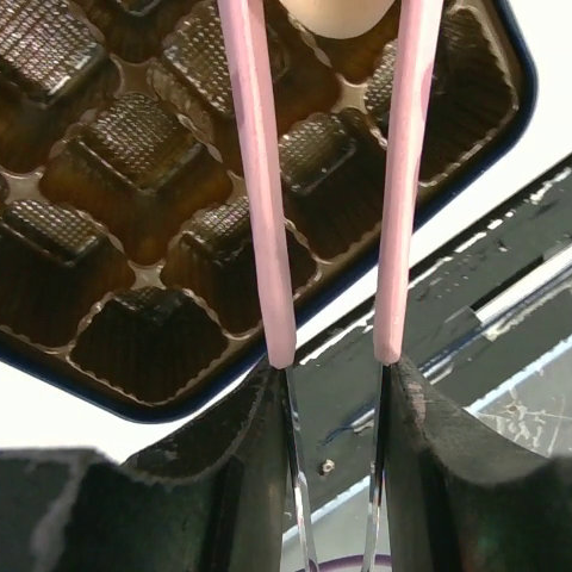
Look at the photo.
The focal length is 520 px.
lateral correction for the pink tweezers: Left 13 millimetres.
